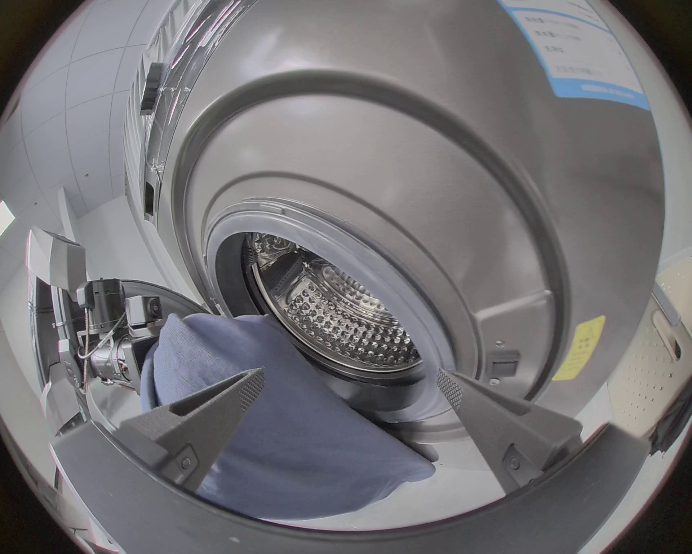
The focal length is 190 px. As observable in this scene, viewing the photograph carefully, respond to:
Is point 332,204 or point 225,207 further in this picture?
point 225,207

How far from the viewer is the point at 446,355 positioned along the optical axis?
108mm

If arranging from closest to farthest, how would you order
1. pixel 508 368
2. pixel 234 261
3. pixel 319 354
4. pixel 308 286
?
pixel 508 368 → pixel 234 261 → pixel 319 354 → pixel 308 286

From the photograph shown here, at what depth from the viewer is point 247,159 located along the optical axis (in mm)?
101

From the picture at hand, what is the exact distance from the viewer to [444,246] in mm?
79

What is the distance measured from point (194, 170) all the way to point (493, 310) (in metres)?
0.252

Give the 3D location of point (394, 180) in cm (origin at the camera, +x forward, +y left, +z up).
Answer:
(7.3, -2.1, 4.1)

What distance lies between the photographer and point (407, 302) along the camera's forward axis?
3.92 inches

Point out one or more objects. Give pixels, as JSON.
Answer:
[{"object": "garment", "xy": [289, 426]}]

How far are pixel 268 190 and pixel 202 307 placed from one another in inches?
11.67

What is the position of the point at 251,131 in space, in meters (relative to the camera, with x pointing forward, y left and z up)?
(0.086, 0.057, 0.086)

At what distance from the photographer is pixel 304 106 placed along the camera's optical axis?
6.7 cm

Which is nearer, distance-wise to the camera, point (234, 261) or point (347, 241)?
point (347, 241)

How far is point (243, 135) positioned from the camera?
0.090 meters

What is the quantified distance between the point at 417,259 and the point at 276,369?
0.138 metres

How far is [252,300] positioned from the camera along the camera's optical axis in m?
0.312

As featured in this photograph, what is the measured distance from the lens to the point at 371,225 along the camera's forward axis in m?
0.092

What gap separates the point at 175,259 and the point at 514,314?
0.463m
